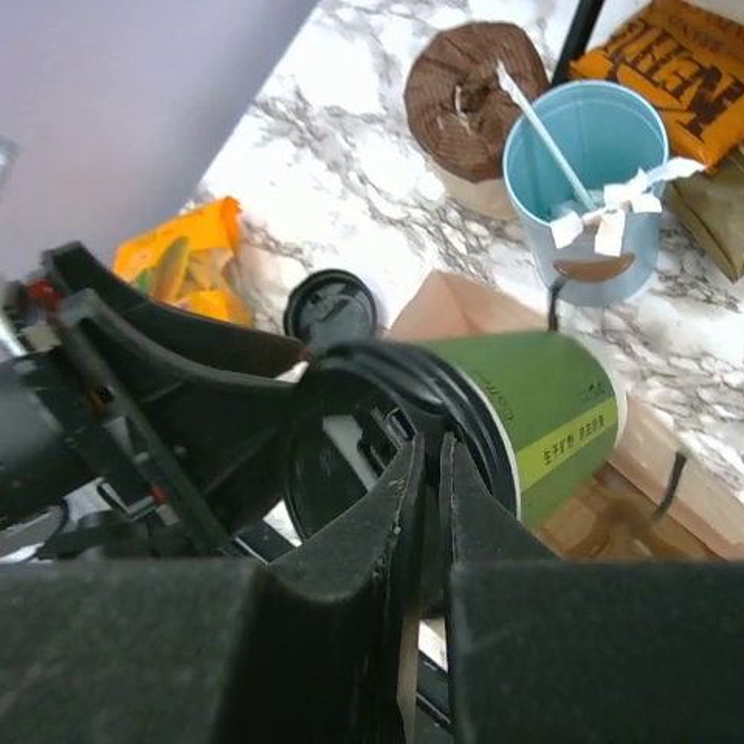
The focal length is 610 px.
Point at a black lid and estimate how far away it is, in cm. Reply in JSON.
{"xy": [329, 309], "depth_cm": 58.4}
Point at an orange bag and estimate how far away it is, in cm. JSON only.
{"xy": [715, 76], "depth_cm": 45.3}
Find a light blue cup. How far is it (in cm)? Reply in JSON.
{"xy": [605, 127], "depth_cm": 43.6}
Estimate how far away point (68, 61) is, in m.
0.530
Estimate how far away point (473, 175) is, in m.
0.466
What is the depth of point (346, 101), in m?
0.636
